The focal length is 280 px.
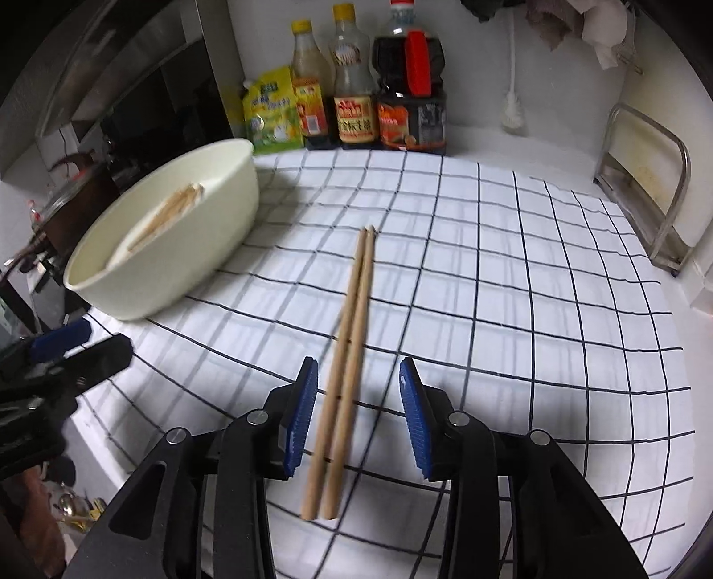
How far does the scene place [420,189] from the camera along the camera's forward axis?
0.293 m

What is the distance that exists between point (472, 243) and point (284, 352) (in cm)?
18.7

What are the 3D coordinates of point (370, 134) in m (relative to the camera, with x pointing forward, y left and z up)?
(0.365, -0.020, 0.262)

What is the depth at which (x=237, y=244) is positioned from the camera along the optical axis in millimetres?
260

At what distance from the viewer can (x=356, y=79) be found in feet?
0.986

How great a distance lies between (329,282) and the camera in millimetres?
221

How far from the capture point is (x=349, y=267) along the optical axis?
22.9cm

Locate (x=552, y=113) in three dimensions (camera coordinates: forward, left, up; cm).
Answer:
(27.5, -31.4, 30.9)

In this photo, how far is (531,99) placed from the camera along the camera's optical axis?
0.274 m

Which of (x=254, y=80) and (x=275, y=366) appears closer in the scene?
(x=275, y=366)

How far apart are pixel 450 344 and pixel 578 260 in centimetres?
17.1

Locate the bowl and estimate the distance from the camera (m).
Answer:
[209,240], 0.215 m

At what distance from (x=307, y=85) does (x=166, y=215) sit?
0.286 metres

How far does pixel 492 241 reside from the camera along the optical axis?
9.17 inches

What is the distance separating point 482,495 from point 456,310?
0.155 meters

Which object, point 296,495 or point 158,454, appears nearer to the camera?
point 158,454

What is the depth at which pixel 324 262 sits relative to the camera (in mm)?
236

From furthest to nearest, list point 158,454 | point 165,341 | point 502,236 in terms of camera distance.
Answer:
point 502,236
point 165,341
point 158,454
